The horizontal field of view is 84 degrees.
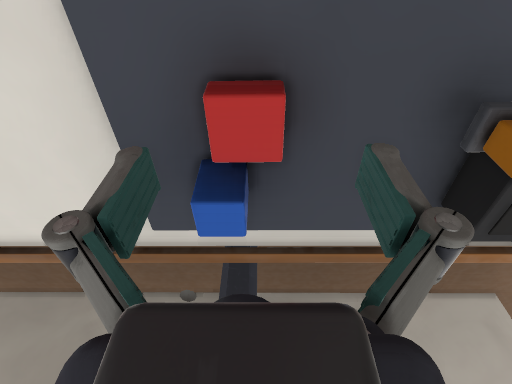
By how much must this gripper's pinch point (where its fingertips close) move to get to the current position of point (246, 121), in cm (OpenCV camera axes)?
(-0.6, -2.8, 3.0)

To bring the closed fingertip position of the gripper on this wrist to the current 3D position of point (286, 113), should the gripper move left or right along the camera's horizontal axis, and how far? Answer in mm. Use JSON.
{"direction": "right", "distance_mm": 21}

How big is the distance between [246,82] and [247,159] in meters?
0.046

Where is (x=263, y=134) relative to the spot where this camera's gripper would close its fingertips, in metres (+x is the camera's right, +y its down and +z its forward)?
(0.004, -0.022, 0.036)

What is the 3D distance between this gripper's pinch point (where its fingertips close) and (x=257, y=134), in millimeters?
42

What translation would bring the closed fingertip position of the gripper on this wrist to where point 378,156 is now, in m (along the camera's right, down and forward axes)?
(0.050, -0.002, -0.018)

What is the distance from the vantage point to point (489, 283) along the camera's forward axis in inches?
69.16

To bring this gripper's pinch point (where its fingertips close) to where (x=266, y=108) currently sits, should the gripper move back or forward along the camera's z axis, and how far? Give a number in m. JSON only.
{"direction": "forward", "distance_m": 0.025}

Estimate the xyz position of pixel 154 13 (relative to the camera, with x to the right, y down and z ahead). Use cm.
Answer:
(-5.6, -9.9, 15.9)

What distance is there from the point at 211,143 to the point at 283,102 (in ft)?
0.165

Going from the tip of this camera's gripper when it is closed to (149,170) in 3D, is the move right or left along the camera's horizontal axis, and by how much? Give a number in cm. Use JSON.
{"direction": "left", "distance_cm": 4.8}

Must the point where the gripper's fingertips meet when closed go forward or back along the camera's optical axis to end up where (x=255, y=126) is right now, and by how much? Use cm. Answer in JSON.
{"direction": "forward", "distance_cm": 3.2}

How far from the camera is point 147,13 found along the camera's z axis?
0.159 meters

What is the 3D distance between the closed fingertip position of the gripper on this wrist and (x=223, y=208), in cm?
6.3

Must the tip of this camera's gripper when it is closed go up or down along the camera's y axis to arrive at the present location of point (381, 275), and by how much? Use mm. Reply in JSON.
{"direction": "down", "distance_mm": 36}

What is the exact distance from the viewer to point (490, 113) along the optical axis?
0.521 ft

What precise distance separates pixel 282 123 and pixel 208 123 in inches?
1.70

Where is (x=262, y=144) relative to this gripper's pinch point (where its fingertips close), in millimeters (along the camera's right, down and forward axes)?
(4, -17, 41)

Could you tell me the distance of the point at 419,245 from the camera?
85 mm

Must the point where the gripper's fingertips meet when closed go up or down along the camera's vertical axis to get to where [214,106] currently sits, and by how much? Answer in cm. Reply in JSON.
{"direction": "up", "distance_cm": 3.5}
